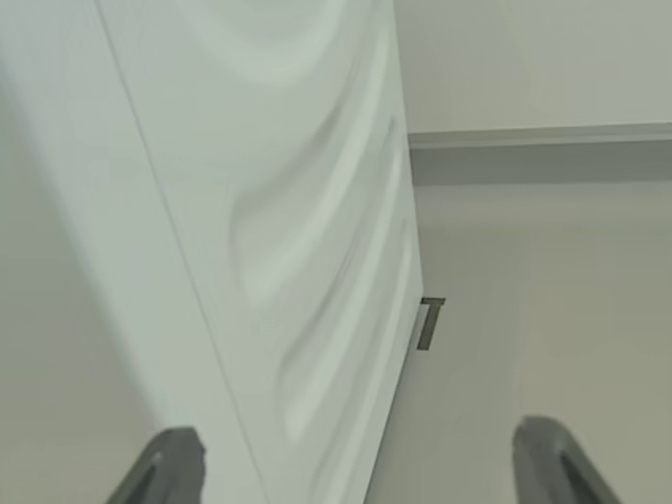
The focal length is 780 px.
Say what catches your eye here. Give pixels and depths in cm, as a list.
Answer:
- big white front-loading washing machine (236, 94): 36.1 cm

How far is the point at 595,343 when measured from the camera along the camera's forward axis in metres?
0.697

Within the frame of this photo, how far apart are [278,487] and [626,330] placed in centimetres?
42.2

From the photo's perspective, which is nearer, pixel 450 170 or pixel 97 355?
pixel 97 355

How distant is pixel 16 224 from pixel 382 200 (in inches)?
15.06

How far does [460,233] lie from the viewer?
87.3 cm

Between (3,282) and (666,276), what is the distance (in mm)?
652

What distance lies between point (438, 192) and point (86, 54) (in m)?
0.725

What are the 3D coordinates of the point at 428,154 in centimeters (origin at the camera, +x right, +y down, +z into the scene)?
(12.2, -12.4, 102.1)

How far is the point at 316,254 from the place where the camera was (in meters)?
0.463

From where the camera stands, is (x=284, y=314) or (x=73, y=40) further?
(x=284, y=314)

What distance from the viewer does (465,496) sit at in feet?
1.909

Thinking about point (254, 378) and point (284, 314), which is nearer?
point (254, 378)

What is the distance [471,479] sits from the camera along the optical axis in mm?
594

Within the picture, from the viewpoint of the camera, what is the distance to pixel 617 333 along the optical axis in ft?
2.304

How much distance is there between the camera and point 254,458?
1.250 ft

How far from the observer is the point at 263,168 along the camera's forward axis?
1.281 ft

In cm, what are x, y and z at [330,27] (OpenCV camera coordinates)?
(-0.2, -13.1, 47.7)
